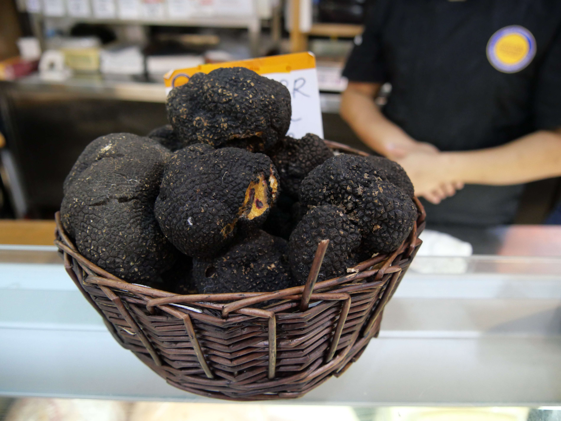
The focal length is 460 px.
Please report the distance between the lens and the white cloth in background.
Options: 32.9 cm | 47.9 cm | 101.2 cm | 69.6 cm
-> 47.9 cm
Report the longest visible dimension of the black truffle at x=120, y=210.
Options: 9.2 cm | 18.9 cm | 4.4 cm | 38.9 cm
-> 9.2 cm
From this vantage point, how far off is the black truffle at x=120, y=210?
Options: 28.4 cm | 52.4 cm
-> 28.4 cm
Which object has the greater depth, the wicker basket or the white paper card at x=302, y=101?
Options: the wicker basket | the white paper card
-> the white paper card
